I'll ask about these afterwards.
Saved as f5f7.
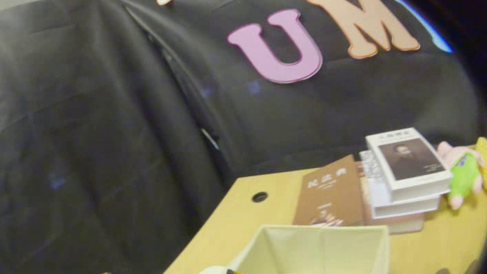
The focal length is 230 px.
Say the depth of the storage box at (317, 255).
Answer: Roughly 293 millimetres from the viewpoint.
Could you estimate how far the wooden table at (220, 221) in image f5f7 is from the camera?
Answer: Roughly 653 millimetres from the viewpoint.
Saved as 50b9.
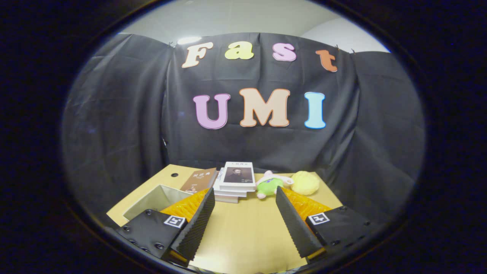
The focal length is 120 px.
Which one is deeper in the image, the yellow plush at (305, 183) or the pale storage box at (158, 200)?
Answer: My answer is the yellow plush.
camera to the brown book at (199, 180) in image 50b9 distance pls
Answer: Maybe 624 millimetres.
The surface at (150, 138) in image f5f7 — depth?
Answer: 770 millimetres.
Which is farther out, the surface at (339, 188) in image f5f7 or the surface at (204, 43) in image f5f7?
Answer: That would be the surface at (204, 43) in image f5f7.
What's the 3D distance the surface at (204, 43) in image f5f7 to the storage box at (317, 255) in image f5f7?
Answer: That's roughly 941 millimetres.
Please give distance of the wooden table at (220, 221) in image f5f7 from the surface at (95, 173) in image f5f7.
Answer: Roughly 428 millimetres.
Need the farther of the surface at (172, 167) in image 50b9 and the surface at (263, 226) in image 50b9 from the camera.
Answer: The surface at (172, 167) in image 50b9 is deeper.
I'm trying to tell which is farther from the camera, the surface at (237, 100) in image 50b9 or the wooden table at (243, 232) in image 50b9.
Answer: The surface at (237, 100) in image 50b9 is further.
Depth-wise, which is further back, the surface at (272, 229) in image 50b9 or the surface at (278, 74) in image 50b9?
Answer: The surface at (278, 74) in image 50b9, I'd say.
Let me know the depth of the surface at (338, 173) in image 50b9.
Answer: Roughly 877 millimetres.
